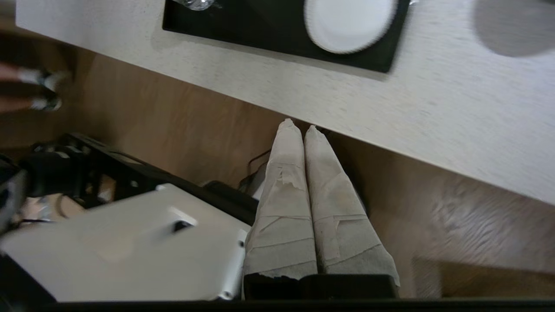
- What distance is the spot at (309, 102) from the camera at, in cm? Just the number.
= 37.8
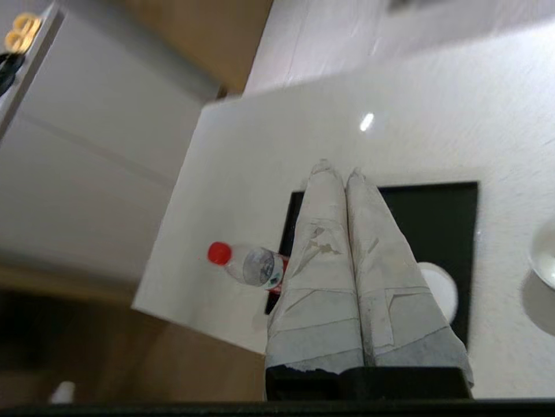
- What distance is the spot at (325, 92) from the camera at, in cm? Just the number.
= 85.5
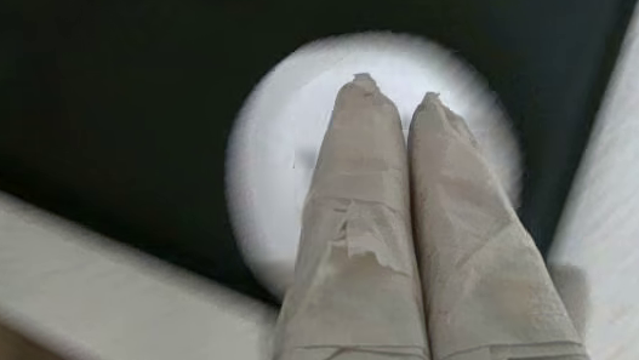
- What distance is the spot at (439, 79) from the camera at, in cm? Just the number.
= 27.2
